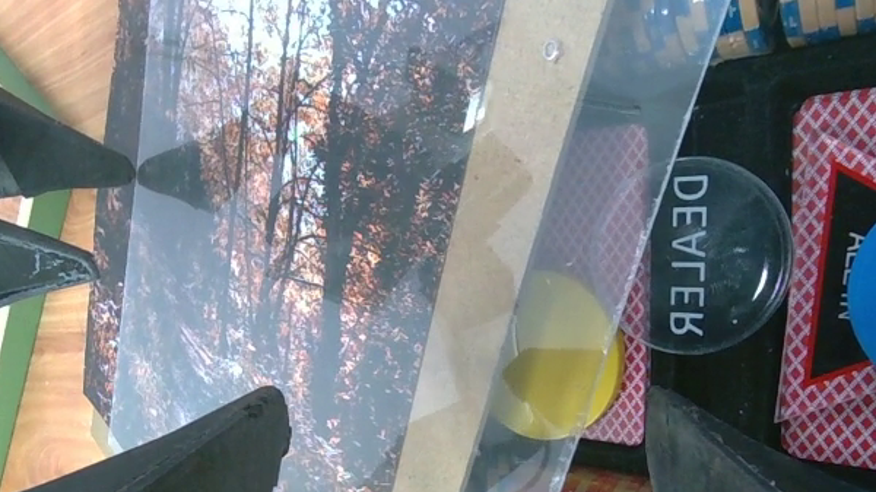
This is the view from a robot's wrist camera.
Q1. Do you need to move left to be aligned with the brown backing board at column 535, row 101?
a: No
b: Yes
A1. a

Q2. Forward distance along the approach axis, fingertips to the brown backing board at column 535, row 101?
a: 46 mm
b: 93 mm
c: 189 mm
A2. a

